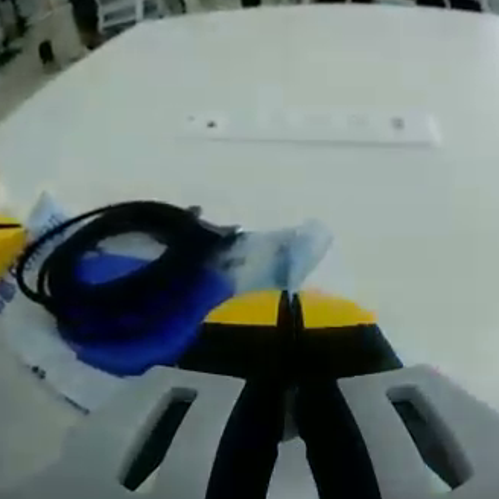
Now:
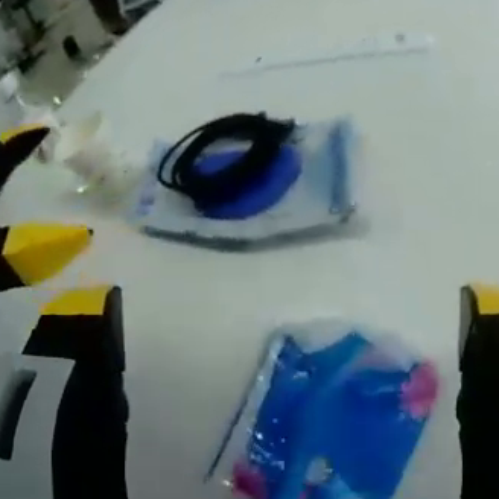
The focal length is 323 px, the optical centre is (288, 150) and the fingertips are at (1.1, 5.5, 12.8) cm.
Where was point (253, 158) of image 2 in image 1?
[159, 276]
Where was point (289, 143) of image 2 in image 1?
[222, 264]
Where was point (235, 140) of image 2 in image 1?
[144, 240]
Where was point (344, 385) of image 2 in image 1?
out of view
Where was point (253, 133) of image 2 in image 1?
[170, 236]
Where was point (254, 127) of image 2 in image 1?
[175, 228]
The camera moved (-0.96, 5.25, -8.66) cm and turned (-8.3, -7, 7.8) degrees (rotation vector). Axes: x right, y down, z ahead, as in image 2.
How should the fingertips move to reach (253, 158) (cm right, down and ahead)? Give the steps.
Same point in image 1: (159, 276)
Lens distortion: too large to triangulate
Depth by eye ≈ 26.4 cm
Right of the camera = (x - centre x) * depth / focal length = (253 - 288) * 26.4 / 323 = -2.9 cm
Down from the camera = (y - centre y) * depth / focal length = (158 - 150) * 26.4 / 323 = 0.7 cm
Offset = (right, down, depth) - fingertips = (-2.9, 0.7, 26.4) - (1.1, 5.5, 12.8) = (-4.0, -4.8, 13.6) cm
Would the fingertips close on that exact spot? no
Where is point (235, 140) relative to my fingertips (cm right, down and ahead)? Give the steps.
Same point in image 1: (144, 240)
Lens distortion: too large to triangulate
Depth by eye ≈ 31.5 cm
Right of the camera = (x - centre x) * depth / focal length = (235 - 288) * 31.5 / 323 = -5.2 cm
Down from the camera = (y - centre y) * depth / focal length = (140 - 150) * 31.5 / 323 = -1.0 cm
Offset = (right, down, depth) - fingertips = (-5.2, -1.0, 31.5) - (1.1, 5.5, 12.8) = (-6.3, -6.5, 18.7) cm
Would the fingertips close on that exact spot? no
